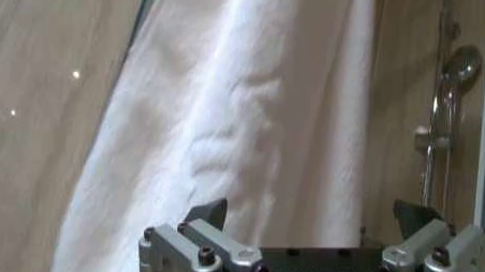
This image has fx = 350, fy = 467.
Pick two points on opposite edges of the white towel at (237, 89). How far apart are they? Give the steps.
Real size ~ 21.8 cm
Opposite edges: (119, 79), (366, 101)
Size in pixels = sqrt((366 - 119)**2 + (101 - 79)**2) = 248 px
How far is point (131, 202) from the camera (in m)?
0.245
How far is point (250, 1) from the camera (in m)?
0.280
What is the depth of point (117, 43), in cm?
91.7
